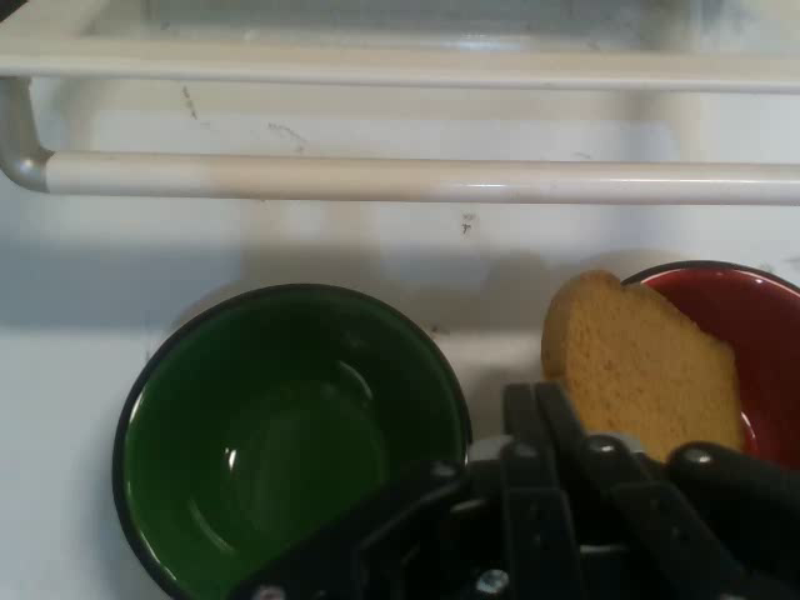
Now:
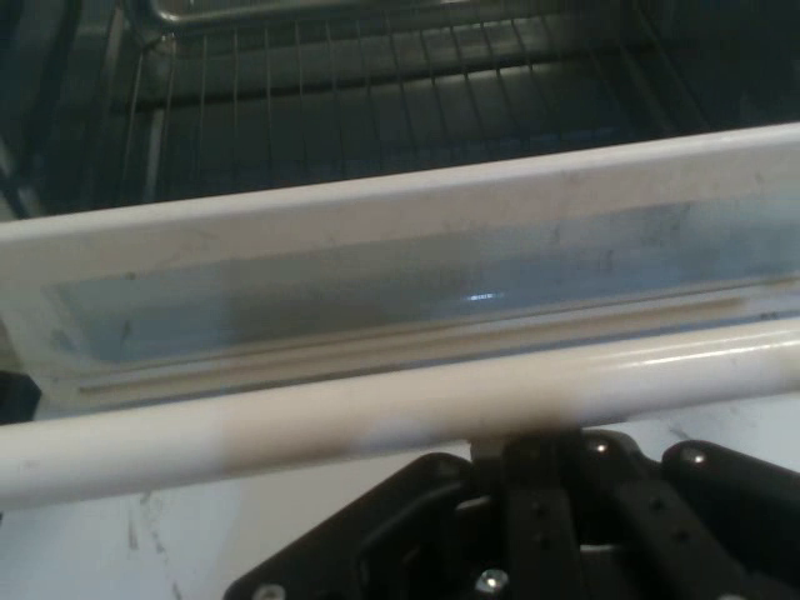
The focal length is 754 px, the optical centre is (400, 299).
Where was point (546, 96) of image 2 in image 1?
out of view
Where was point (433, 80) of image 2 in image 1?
out of view
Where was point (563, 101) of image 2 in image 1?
out of view
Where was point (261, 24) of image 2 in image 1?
out of view
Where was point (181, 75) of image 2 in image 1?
out of view
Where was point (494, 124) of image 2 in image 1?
out of view
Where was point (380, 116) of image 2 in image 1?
out of view
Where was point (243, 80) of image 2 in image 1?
out of view
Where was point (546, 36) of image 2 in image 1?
out of view
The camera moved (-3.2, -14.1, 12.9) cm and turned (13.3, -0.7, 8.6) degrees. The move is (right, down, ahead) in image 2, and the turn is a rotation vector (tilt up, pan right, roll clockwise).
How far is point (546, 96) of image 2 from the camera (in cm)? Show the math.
Match in image 1: out of view, so can't triangulate
Depth ≈ 57.8 cm
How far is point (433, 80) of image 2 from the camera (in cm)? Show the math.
Match in image 1: out of view, so can't triangulate
Depth ≈ 60.1 cm
